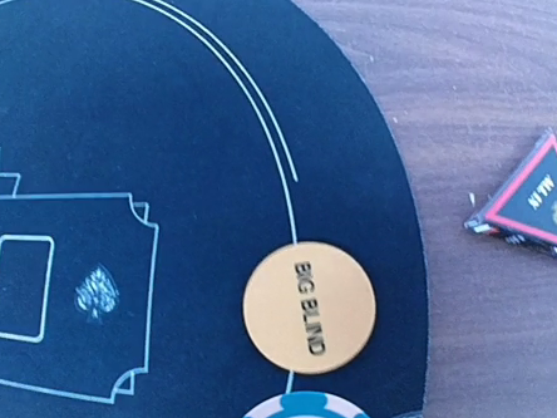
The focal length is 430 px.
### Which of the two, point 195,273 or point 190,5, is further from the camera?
point 190,5

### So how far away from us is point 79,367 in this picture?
It's about 151mm away.

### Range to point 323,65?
194mm.

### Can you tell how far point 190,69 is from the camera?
Approximately 198mm.

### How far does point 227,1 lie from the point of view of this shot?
That's 213mm.

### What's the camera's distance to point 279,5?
The depth is 210mm.

